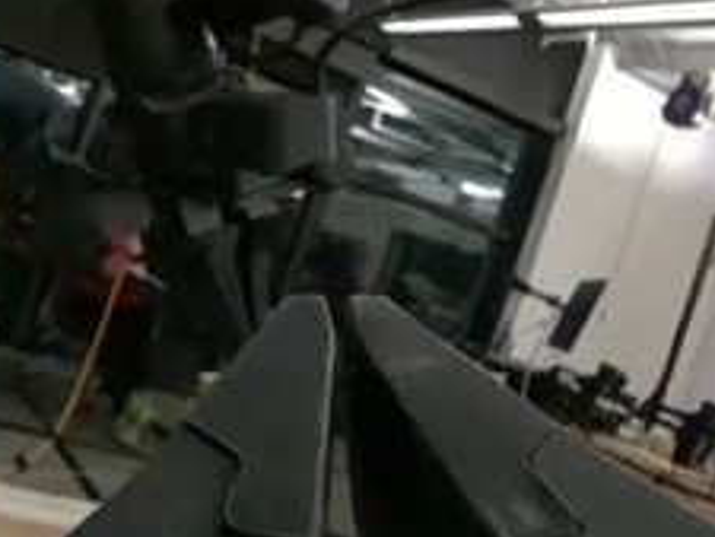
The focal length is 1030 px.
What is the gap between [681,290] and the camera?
14.841 ft

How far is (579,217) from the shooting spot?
186.28 inches

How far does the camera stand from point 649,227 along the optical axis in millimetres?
4624

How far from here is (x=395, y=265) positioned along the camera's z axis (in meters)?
4.852

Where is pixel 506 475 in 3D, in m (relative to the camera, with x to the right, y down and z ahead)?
(0.010, 0.013, 0.071)

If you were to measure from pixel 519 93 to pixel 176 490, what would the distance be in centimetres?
503.1

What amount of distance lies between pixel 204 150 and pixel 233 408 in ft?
1.361

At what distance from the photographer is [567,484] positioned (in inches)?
2.76

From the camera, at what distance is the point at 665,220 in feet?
15.107

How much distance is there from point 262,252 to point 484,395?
0.434m

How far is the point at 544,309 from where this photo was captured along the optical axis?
4.745 metres

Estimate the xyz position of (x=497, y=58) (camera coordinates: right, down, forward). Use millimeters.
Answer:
(653, -998, 4930)

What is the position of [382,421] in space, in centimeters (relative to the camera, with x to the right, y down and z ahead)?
(0.2, 1.2, 8.8)

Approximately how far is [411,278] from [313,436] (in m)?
4.810

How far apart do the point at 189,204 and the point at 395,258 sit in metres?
4.366

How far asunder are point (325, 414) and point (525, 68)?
504.7 centimetres

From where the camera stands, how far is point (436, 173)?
4.887m

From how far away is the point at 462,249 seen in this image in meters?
4.935
